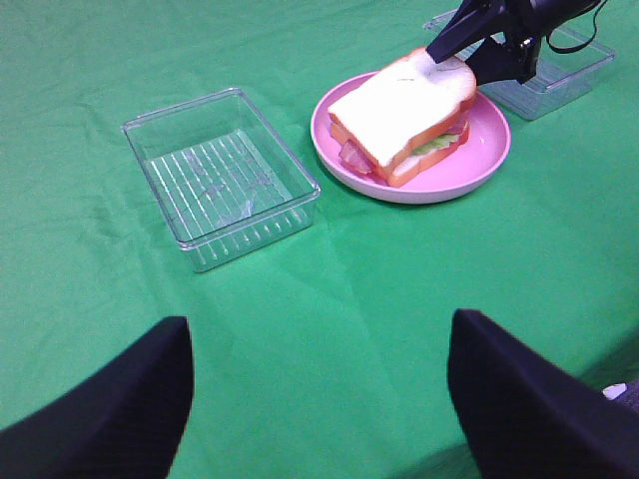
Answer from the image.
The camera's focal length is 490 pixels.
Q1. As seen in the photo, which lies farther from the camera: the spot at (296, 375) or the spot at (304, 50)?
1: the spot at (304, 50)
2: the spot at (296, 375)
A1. 1: the spot at (304, 50)

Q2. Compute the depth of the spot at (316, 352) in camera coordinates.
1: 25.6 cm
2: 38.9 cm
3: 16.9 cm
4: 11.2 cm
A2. 2: 38.9 cm

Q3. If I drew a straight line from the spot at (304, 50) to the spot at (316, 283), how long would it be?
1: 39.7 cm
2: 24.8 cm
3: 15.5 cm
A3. 1: 39.7 cm

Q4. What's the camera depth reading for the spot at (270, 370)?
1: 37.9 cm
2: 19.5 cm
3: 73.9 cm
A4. 1: 37.9 cm

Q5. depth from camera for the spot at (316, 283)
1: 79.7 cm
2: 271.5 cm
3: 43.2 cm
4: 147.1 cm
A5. 3: 43.2 cm

